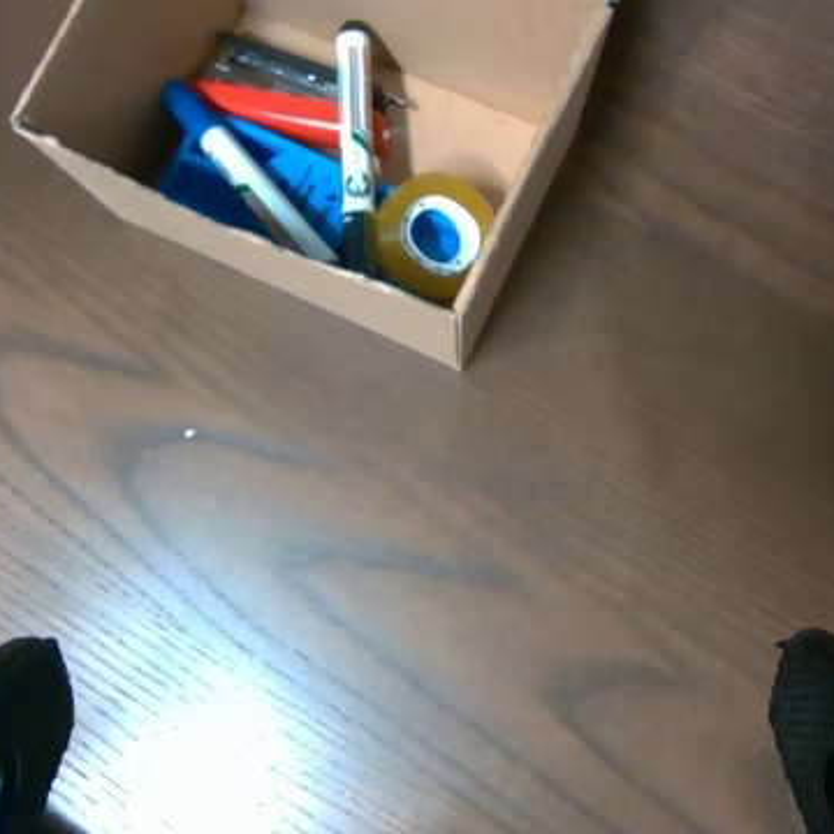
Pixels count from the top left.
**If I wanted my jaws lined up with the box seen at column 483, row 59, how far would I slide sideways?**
Right by 30 mm

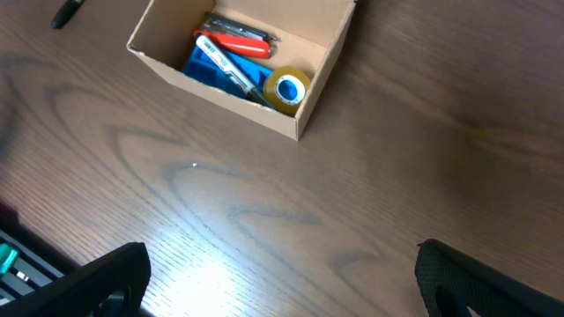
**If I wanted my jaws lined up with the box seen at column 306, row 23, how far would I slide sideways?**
Right by 30 mm

